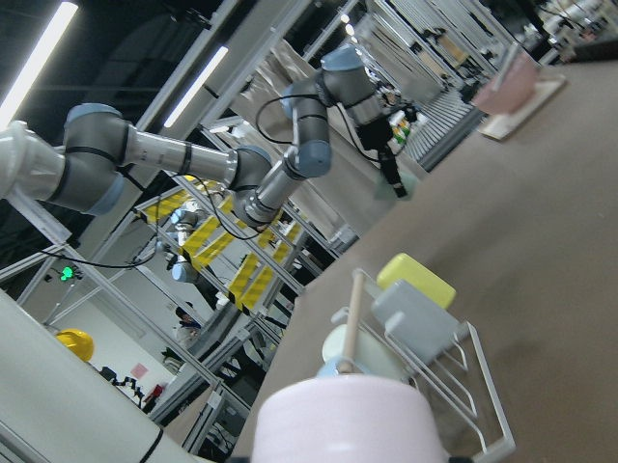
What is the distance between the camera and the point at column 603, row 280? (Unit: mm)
approx. 610 millimetres
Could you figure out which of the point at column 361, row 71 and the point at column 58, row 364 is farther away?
the point at column 361, row 71
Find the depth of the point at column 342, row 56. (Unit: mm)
approx. 931 millimetres
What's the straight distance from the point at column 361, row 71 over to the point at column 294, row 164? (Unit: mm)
approx. 246 millimetres
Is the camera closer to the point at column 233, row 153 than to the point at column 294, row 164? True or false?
false
